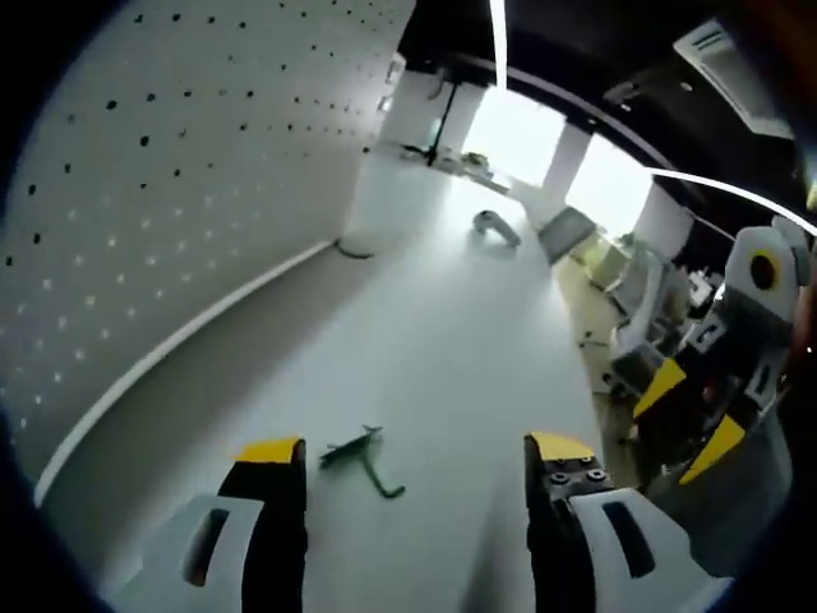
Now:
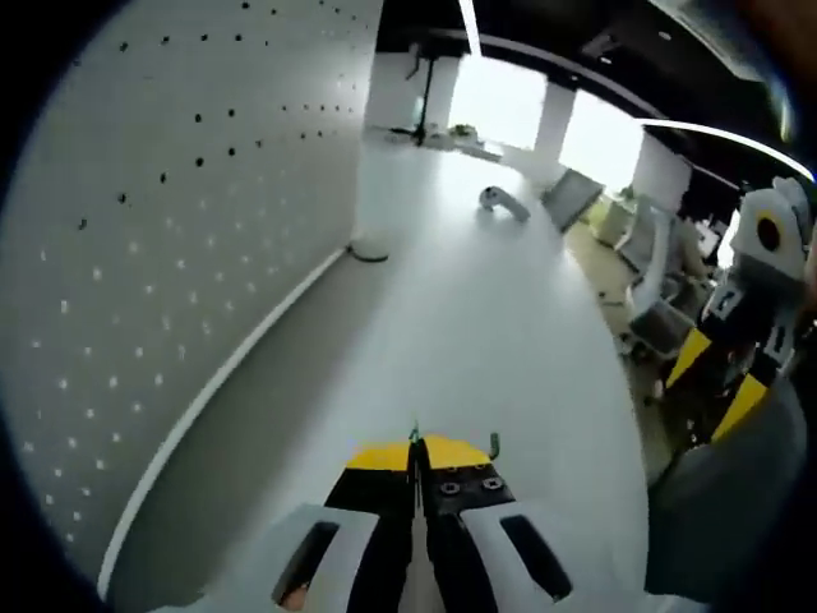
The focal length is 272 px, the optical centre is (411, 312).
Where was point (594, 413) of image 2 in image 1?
[555, 431]
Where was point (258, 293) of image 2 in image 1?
[242, 259]
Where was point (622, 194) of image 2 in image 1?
[622, 240]
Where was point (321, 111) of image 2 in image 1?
[328, 109]
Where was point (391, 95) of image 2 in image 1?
[410, 113]
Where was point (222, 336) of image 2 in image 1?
[199, 292]
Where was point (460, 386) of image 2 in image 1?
[416, 381]
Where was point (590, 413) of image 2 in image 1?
[551, 431]
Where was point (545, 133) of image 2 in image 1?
[556, 172]
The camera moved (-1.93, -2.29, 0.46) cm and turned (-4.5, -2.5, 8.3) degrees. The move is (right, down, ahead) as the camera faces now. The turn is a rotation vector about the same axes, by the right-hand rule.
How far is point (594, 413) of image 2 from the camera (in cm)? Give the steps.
Same point in image 1: (555, 431)
Lens distortion: too large to triangulate
Estimated depth ≈ 20.0 cm
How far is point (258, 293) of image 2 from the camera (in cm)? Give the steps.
Same point in image 1: (242, 259)
Lens distortion: too large to triangulate
Estimated depth ≈ 20.1 cm
